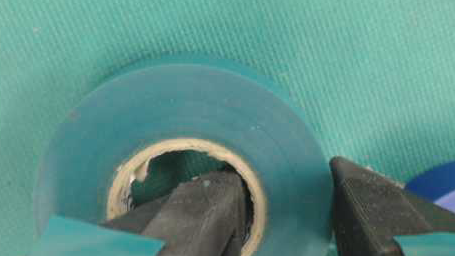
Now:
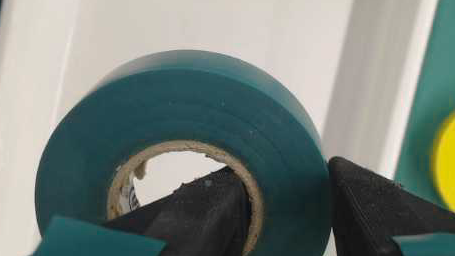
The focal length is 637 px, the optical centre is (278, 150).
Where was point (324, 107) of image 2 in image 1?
out of view
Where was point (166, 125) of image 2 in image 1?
moved
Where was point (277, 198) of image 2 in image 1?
moved
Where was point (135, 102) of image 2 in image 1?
moved
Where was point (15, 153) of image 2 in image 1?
out of view
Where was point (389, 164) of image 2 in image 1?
out of view
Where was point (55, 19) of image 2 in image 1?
out of view
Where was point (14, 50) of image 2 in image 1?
out of view
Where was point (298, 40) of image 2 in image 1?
out of view
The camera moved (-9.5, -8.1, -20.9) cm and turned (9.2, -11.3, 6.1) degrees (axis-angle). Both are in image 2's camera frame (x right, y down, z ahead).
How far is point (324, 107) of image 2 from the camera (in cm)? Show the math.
In image 1: out of view, so can't triangulate
Depth by eye ≈ 37.2 cm
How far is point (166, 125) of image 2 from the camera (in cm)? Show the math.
In image 1: it moved, so can't triangulate
Depth by eye ≈ 14.3 cm
